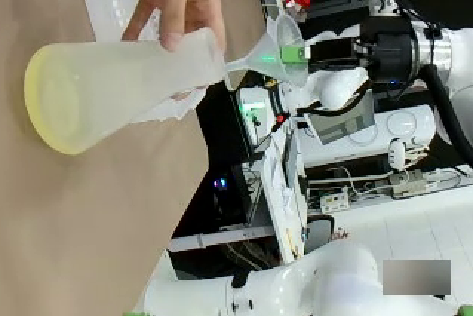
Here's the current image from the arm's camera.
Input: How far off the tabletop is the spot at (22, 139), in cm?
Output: 0.0 centimeters
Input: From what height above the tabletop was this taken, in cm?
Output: 28.1 centimeters
